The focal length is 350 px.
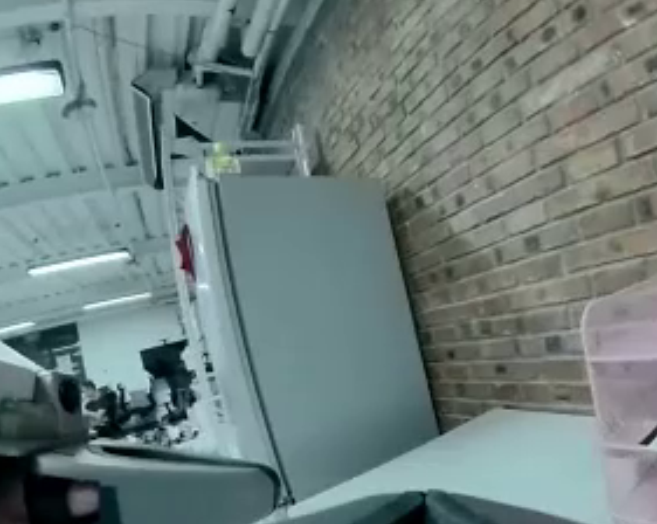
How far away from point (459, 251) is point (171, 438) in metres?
3.907

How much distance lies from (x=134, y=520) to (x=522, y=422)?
78.6 cm

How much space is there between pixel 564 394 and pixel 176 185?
5.157 feet

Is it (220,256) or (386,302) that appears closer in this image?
(220,256)

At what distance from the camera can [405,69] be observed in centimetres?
102.9

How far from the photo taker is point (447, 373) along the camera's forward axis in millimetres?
982

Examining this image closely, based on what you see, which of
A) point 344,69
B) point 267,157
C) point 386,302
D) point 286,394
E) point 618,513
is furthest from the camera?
point 267,157

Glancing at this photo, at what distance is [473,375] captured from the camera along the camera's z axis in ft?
2.900

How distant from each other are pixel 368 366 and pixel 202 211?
1.881 ft

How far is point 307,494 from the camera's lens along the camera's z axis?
76.6 cm

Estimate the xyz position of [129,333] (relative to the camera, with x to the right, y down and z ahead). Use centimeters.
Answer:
(-300.1, 97.0, 512.3)

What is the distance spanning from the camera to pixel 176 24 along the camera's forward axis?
188.0cm

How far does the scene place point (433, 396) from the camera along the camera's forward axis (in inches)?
41.55

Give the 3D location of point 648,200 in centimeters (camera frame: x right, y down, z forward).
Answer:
(53.0, -13.0, 44.5)

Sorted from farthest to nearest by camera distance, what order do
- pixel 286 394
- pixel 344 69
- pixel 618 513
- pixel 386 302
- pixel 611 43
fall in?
pixel 344 69, pixel 386 302, pixel 286 394, pixel 611 43, pixel 618 513

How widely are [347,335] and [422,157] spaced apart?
553 millimetres

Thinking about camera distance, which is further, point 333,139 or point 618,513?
point 333,139

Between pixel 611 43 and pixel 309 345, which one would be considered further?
pixel 309 345

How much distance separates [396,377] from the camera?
945mm

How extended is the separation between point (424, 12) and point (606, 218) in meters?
0.799

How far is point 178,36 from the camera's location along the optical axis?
77.25 inches

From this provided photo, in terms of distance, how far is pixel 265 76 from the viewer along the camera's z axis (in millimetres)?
2220

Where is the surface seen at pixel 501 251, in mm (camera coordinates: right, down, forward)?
(402, -34, 764)
